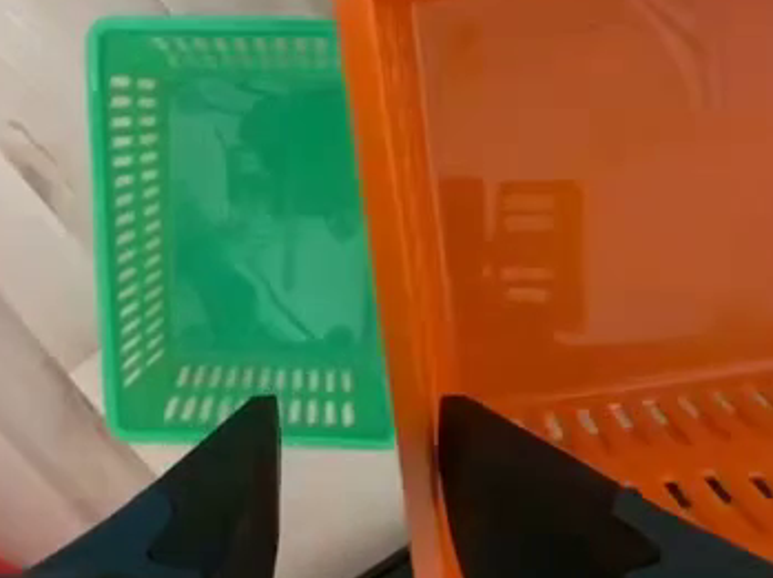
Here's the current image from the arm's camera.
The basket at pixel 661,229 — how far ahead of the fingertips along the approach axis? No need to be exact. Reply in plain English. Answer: Along where the gripper points, the separation between its tips and the basket at pixel 661,229 is 87 mm.
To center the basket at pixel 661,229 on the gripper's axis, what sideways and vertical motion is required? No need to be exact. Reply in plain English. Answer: Lining the jaws up with the basket at pixel 661,229 requires a translation of 84 mm to the right and 7 mm up.
